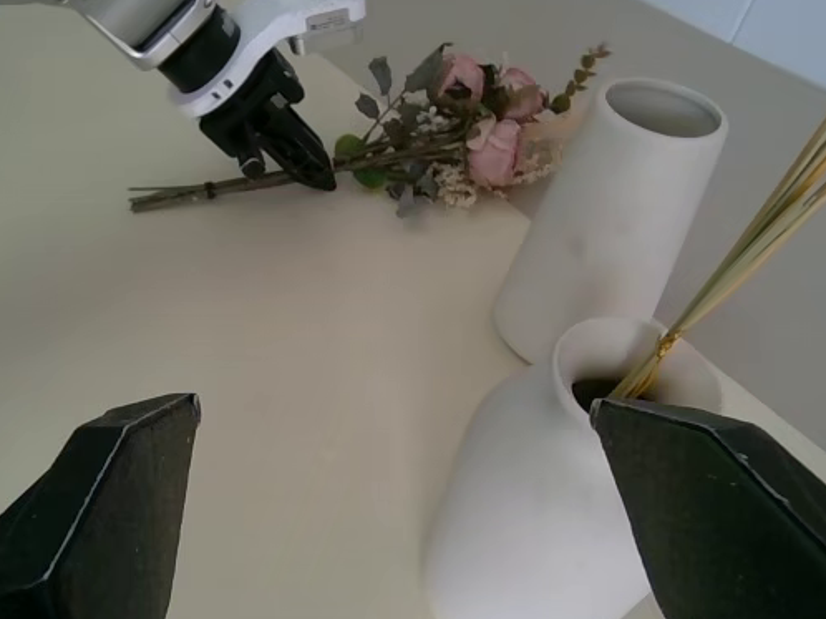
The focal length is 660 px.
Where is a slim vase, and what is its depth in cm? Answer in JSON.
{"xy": [599, 251], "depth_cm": 30.1}
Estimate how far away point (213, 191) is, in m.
0.455
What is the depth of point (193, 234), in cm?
42.9
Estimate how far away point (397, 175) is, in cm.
46.4
